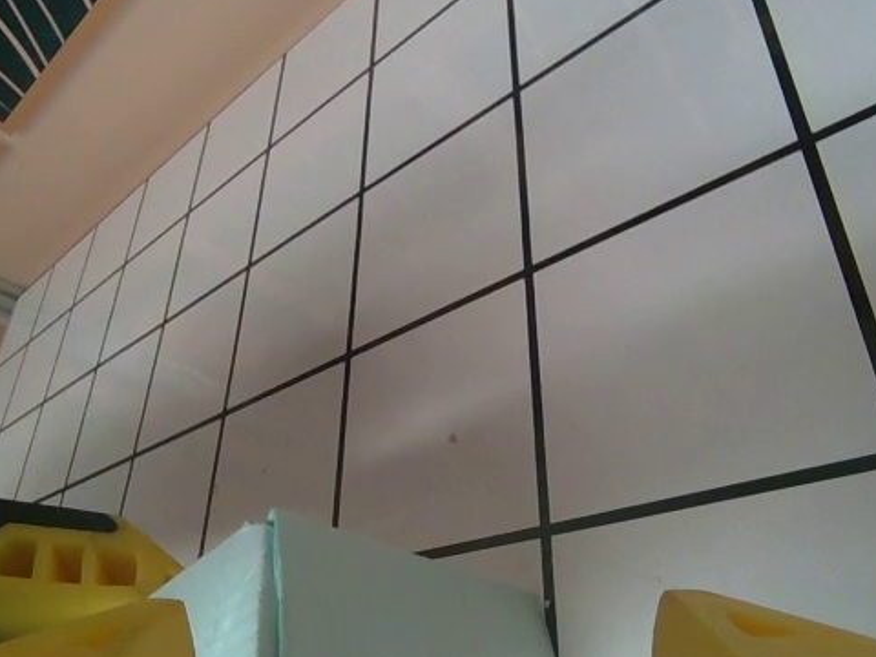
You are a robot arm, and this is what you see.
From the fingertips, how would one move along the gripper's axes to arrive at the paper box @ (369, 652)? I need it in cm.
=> 1.0cm to the left, 5.1cm down, 4.2cm forward
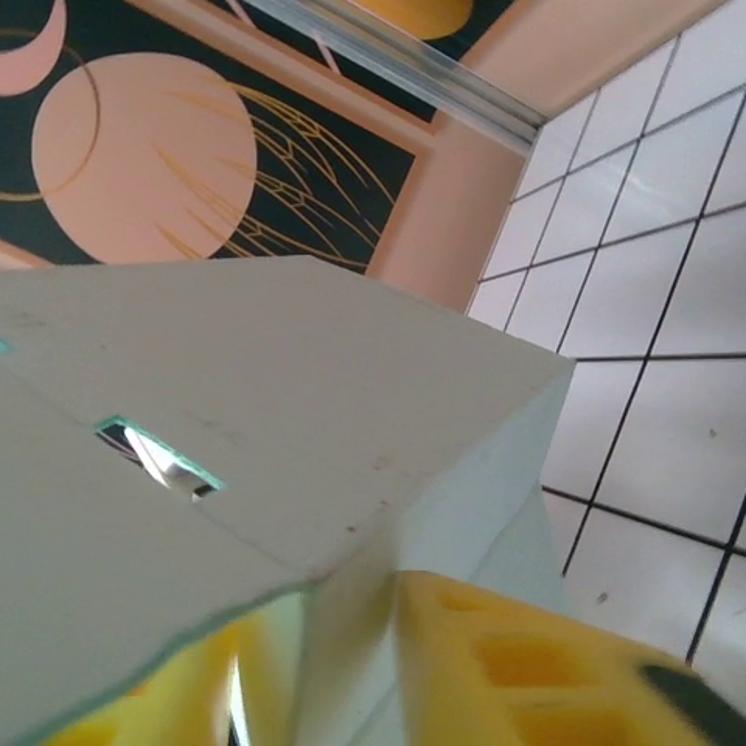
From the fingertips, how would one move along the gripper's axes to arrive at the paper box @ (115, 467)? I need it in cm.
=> 2.4cm to the left, 3.1cm up, 0.8cm back
